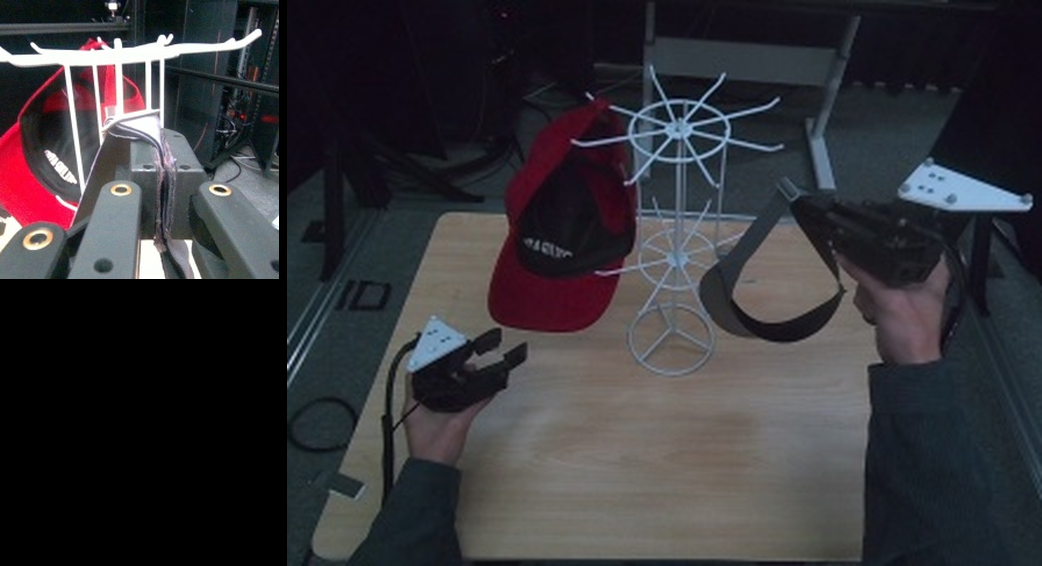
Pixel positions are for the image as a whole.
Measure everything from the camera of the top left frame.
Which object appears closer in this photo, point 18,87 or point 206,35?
point 18,87

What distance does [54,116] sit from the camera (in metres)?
0.391

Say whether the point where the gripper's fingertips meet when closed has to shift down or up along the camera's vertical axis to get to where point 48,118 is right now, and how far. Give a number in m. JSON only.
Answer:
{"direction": "up", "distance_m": 0.038}

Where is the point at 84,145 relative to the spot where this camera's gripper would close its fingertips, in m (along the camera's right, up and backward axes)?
(-0.096, -0.004, -0.301)

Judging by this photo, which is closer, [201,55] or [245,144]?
[201,55]

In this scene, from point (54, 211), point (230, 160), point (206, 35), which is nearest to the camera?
point (54, 211)

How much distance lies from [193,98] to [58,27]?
93.5 cm

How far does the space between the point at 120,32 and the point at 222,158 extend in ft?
3.826

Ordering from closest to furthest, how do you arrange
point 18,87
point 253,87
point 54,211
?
point 54,211 < point 253,87 < point 18,87

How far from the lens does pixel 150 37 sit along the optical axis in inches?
65.86

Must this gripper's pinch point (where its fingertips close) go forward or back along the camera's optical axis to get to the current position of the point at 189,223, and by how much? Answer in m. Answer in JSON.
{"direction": "back", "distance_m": 0.030}

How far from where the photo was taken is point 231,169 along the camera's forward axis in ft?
6.330

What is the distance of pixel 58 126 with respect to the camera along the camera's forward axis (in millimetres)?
400

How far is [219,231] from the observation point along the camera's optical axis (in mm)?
60

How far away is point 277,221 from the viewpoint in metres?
1.398

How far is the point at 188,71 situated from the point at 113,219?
1291 millimetres

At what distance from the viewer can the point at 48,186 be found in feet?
1.238

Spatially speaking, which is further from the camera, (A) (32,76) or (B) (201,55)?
(B) (201,55)

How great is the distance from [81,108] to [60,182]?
120mm

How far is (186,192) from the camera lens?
0.266 ft

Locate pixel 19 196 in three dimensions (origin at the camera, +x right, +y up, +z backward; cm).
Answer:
(-18.4, -8.6, -37.8)

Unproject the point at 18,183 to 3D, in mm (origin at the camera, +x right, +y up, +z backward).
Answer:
(-184, -66, -375)

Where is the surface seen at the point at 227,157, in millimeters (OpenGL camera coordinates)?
(678, -140, -1985)

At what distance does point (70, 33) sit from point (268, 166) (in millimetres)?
1393

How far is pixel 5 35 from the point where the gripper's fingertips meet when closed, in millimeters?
1166

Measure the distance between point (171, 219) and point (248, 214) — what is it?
2.8 centimetres

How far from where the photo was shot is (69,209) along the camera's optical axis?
37.4 centimetres
